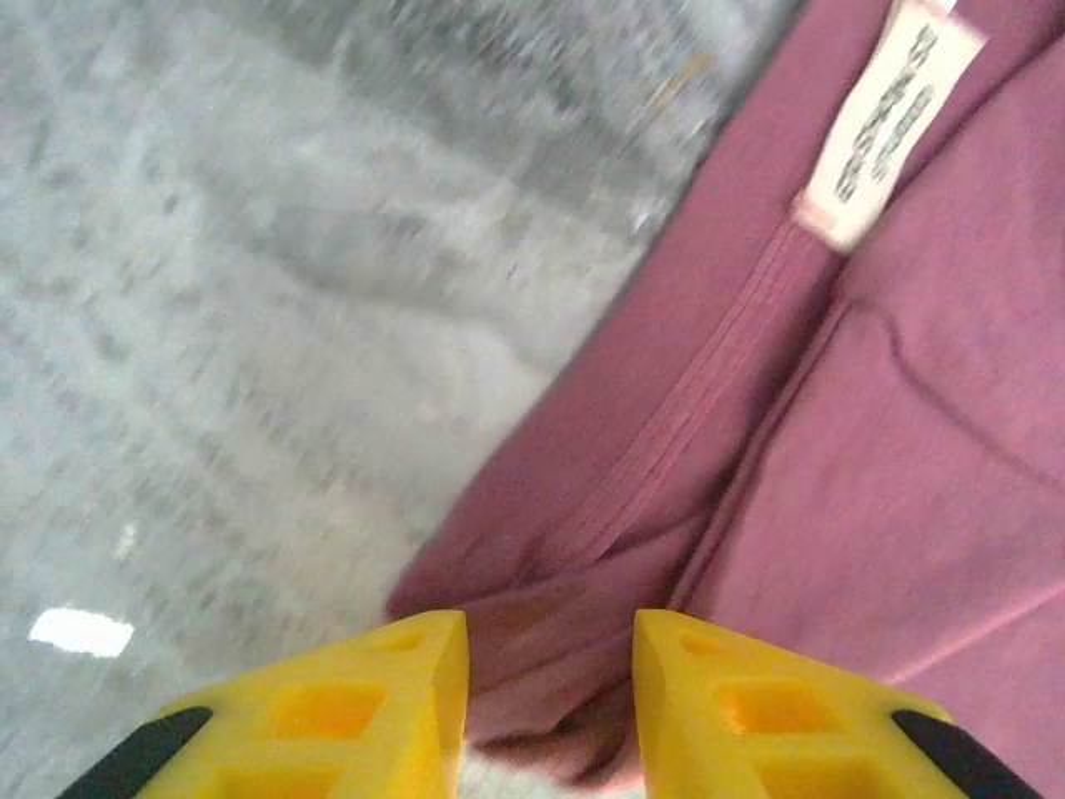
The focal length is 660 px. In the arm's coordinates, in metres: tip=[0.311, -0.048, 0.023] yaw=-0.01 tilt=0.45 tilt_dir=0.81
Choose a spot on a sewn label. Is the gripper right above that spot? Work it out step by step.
Sewn label: pixel (926, 49)
Spot straight below the gripper: (546, 640)
Error right in the picture ≈ 0.066 m
Error up in the picture ≈ 0.091 m
Picture right, in the arm's axes = (cos(yaw), sin(yaw)) = (cos(-0.01), sin(-0.01)) = (1.000, -0.010)
Picture up, in the arm's axes = (-sin(yaw), cos(yaw)) = (0.010, 1.000)
Move = error right * picture right + error up * picture up = 0.066 * (1.000, -0.010) + 0.091 * (0.010, 1.000) = (0.067, 0.090) m
Target = tip + move = (0.311, -0.048) + (0.067, 0.090) = (0.378, 0.042) m
Length of the move = sqrt(0.067^2 + 0.090^2) = 0.112 m
Lined up (within 0.02 m)? 0.112 >= 0.02, so no
